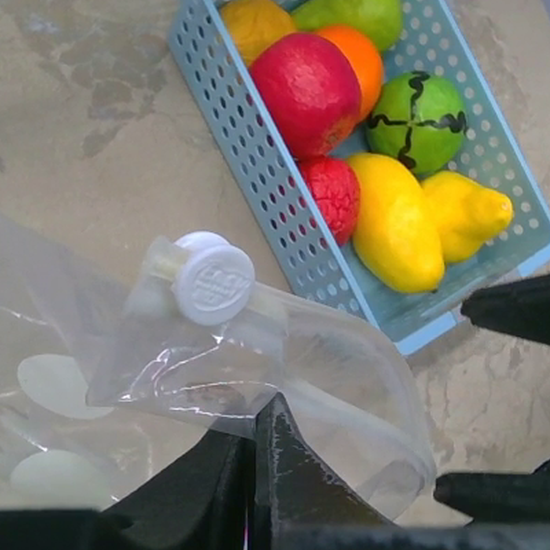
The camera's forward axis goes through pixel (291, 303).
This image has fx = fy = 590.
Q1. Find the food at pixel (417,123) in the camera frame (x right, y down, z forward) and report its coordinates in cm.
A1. (9.5, -13.6, 44.5)

